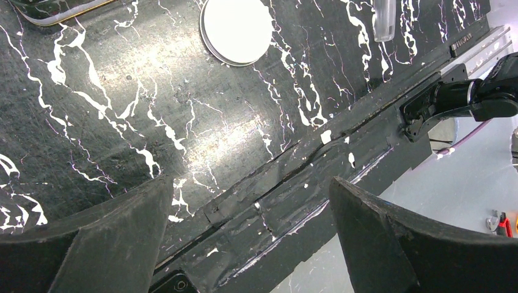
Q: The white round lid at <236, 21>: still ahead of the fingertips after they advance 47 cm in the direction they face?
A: No
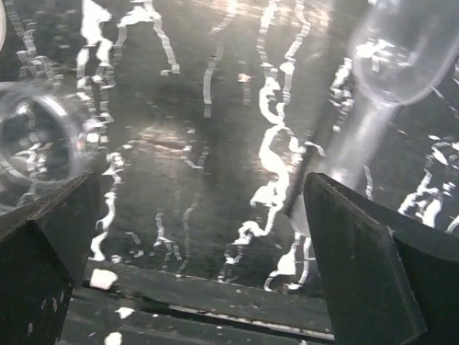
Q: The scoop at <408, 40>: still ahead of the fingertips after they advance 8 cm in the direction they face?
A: Yes
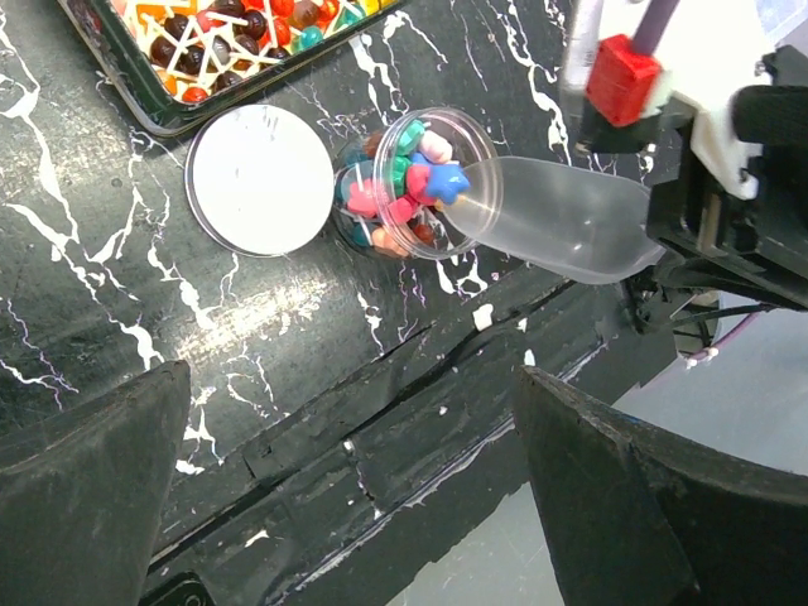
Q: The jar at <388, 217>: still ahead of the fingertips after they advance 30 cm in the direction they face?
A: No
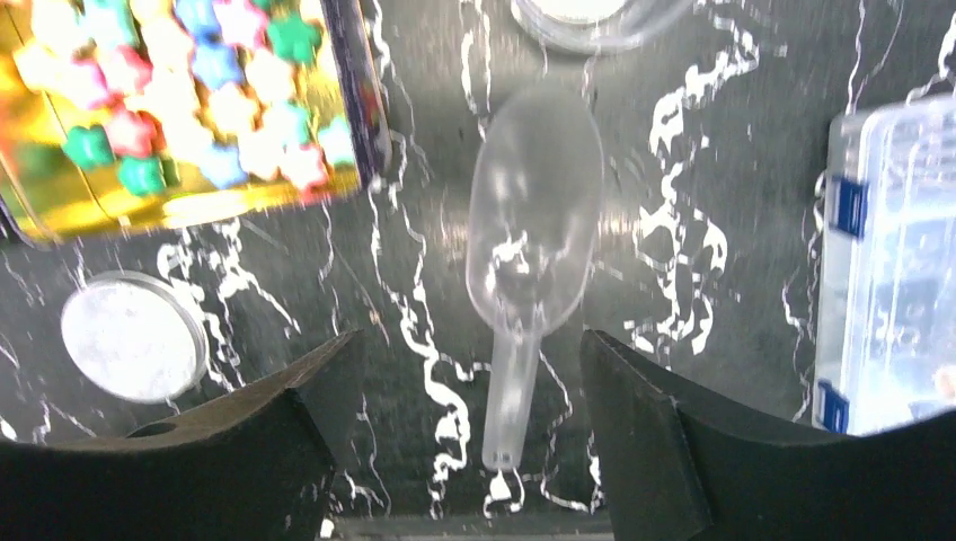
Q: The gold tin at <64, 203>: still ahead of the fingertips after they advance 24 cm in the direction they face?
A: No
